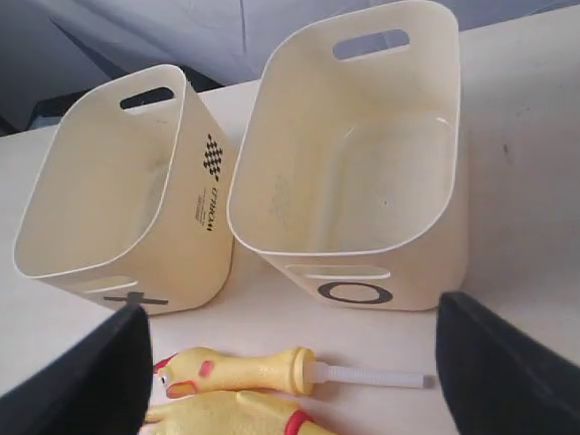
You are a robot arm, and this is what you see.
For this photo, is the spot at pixel x=28, y=226 or the spot at pixel x=490, y=387 closer to the camera?
=> spot at pixel x=490, y=387
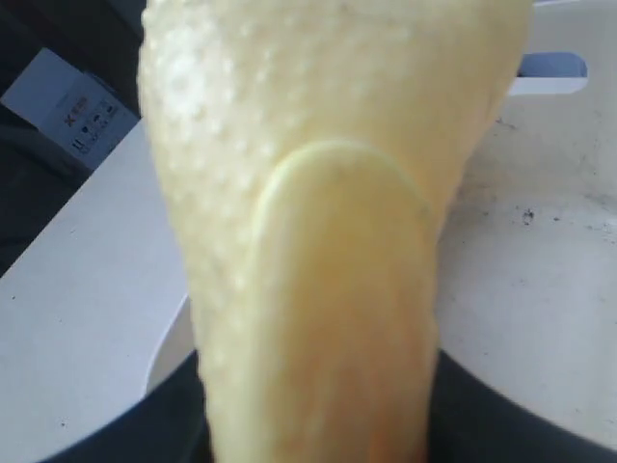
For this photo, is the spot at pixel x=522, y=144 or the spot at pixel x=560, y=15 closer to the camera?
=> spot at pixel x=560, y=15
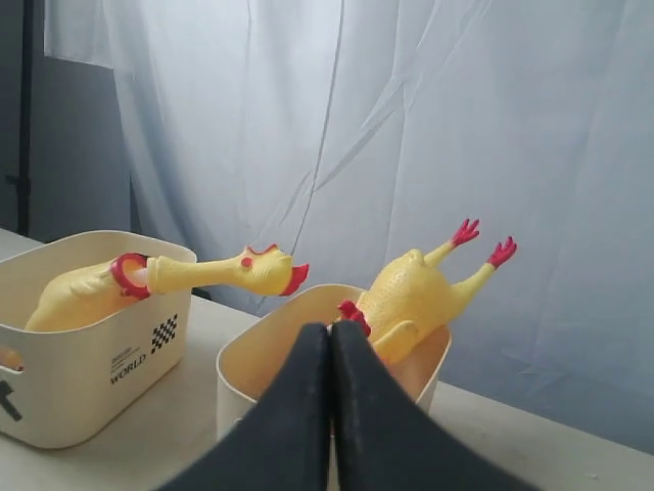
For this photo, is the spot at pixel x=55, y=146 or the spot at pixel x=370, y=261 closer to the camera?
=> spot at pixel x=370, y=261
